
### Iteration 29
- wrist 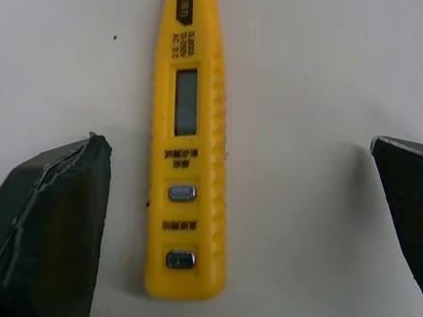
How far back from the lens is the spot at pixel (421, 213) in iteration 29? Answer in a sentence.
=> Measured from the camera, the spot at pixel (421, 213) in iteration 29 is 0.079 meters away.

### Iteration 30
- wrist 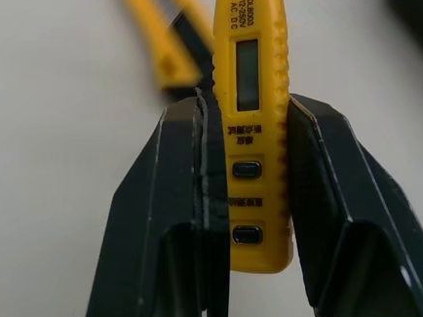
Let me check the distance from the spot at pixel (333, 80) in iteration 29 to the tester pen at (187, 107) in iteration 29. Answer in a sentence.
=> The distance from the spot at pixel (333, 80) in iteration 29 to the tester pen at (187, 107) in iteration 29 is 0.044 meters.
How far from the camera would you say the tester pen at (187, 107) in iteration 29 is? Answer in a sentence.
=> The camera sees the tester pen at (187, 107) in iteration 29 at a depth of 0.096 meters.
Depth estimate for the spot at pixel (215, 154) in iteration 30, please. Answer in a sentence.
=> The camera is separated from the spot at pixel (215, 154) in iteration 30 by 0.067 meters.
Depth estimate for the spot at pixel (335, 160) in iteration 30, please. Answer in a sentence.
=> In camera coordinates, the spot at pixel (335, 160) in iteration 30 has a depth of 0.062 meters.
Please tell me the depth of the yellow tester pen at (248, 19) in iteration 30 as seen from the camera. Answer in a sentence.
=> The yellow tester pen at (248, 19) in iteration 30 has a depth from the camera of 0.083 meters.
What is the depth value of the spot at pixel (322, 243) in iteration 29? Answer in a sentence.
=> The spot at pixel (322, 243) in iteration 29 lies at roughly 0.100 meters from the camera.
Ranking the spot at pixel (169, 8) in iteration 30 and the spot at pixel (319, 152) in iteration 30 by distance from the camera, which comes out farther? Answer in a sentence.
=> Between the spot at pixel (169, 8) in iteration 30 and the spot at pixel (319, 152) in iteration 30, the object deeper in the scene is the spot at pixel (169, 8) in iteration 30.
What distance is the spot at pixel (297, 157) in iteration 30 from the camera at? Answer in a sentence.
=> The camera is separated from the spot at pixel (297, 157) in iteration 30 by 0.075 meters.
